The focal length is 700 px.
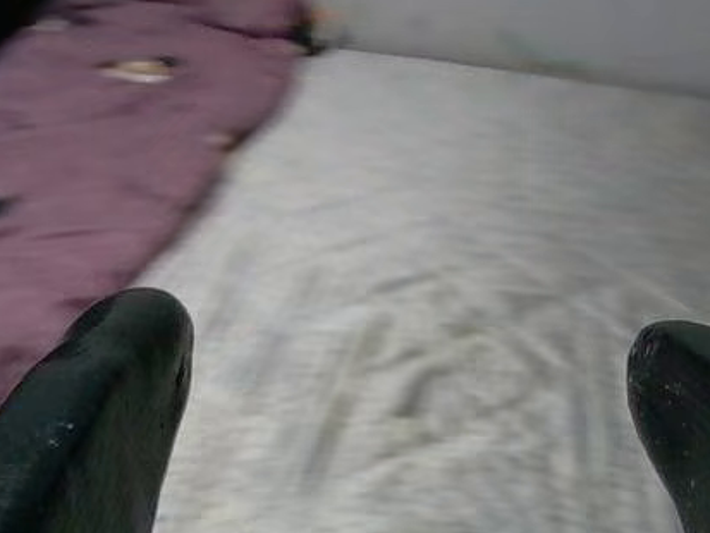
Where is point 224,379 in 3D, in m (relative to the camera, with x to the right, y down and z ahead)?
(-0.113, 0.098, 0.604)

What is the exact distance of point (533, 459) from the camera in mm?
545

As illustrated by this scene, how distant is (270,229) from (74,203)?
0.22 meters

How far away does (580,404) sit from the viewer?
23.64 inches

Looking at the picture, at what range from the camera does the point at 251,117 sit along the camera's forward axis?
3.403 ft

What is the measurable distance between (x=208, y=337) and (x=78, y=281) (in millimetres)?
139

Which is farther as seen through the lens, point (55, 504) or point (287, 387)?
point (287, 387)

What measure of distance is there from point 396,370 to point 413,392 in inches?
1.22

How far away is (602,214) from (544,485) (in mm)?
475

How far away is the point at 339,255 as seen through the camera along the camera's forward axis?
77.9cm

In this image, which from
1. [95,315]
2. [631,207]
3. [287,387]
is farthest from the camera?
[631,207]

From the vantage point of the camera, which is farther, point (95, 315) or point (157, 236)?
point (157, 236)

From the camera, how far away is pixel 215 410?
22.52 inches

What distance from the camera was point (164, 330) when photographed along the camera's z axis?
91 mm

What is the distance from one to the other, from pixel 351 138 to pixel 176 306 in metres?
0.96

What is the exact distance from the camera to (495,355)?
65.2 cm

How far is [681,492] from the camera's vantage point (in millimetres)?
86

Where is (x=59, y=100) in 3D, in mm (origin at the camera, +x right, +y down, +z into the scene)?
(-424, -237, 1022)

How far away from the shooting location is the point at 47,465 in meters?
0.06

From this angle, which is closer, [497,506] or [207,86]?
[497,506]

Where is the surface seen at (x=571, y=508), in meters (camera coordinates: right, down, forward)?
(0.161, 0.180, 0.508)

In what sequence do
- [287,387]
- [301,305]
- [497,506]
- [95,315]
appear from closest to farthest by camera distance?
[95,315], [497,506], [287,387], [301,305]

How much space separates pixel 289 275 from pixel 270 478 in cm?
26.6
